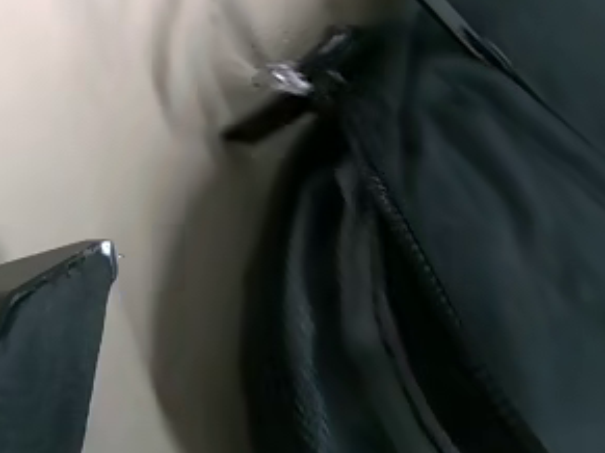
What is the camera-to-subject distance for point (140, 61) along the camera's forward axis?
14.6cm

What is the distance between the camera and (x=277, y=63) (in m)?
0.17

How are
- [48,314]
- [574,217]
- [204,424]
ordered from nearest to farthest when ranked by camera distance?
[48,314] → [204,424] → [574,217]

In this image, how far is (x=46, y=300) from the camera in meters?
0.08

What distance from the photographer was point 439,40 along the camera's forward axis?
0.17 metres

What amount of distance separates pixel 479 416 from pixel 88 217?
0.07 meters

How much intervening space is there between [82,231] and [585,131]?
127 millimetres

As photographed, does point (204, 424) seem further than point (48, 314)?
Yes

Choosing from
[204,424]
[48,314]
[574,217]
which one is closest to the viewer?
[48,314]

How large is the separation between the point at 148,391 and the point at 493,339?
0.182 feet

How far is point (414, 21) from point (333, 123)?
0.04 metres

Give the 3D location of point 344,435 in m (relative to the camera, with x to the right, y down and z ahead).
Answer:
(0.006, 0.030, 0.119)

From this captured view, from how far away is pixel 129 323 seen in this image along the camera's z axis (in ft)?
0.40

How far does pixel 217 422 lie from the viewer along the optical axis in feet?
0.41

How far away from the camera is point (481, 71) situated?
173 mm

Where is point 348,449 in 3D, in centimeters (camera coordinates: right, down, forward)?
(0.7, 3.2, 11.9)

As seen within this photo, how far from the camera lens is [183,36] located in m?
0.16

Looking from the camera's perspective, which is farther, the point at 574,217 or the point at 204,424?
the point at 574,217

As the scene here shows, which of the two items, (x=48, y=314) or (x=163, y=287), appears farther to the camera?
(x=163, y=287)

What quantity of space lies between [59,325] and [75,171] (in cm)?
4.7

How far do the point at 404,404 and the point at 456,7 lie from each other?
0.312 ft

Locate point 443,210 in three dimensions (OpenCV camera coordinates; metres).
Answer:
(0.024, -0.003, 0.141)

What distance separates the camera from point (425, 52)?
16.1 centimetres
